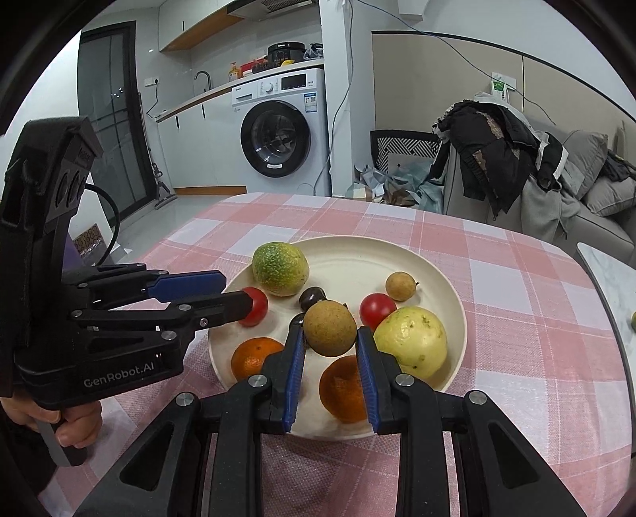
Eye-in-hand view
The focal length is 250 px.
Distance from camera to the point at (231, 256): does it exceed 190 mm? yes
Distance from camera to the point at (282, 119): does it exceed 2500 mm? no
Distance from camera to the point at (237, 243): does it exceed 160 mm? yes
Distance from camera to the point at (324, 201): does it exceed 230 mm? yes
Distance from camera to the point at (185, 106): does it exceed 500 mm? yes
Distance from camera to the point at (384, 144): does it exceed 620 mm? yes
